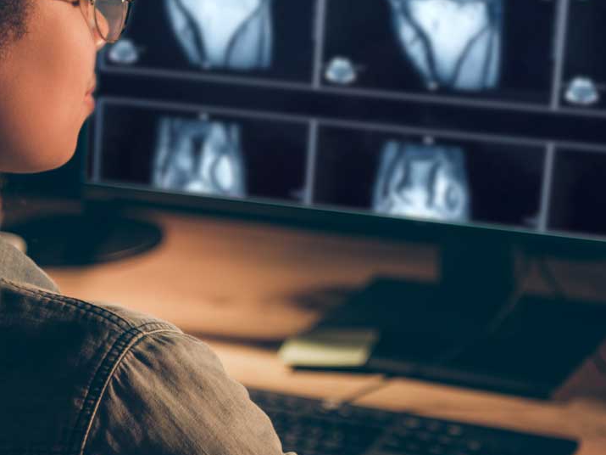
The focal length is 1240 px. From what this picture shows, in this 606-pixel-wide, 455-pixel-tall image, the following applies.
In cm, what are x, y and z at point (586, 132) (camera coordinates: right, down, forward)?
(29, -10, 126)

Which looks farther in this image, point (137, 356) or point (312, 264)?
point (312, 264)

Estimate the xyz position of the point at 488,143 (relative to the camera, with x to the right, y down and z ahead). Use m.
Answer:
(0.20, -0.09, 1.30)

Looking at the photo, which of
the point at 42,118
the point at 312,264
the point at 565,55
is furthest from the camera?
the point at 312,264

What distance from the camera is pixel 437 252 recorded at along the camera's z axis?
5.51 feet

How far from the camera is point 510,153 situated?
1.30 meters

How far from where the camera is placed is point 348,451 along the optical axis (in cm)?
106

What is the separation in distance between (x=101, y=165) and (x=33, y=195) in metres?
0.43

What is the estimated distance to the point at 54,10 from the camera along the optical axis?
0.83m

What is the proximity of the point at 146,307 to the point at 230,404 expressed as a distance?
31.0 inches

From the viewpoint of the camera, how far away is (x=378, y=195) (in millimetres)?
1359

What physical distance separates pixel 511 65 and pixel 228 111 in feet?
1.06

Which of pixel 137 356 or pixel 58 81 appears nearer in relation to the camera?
pixel 137 356

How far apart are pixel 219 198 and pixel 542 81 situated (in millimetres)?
388

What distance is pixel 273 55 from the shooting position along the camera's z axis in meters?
1.37

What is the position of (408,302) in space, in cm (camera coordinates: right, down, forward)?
(12, 9, 145)

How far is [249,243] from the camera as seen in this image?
1.75 m

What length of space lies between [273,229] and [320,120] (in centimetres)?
48

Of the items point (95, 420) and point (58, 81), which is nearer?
point (95, 420)

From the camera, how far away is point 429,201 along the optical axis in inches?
52.6

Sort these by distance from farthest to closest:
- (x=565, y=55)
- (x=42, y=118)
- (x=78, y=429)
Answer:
(x=565, y=55) > (x=42, y=118) > (x=78, y=429)

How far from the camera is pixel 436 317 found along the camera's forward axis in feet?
4.53

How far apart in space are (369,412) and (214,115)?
0.43 m
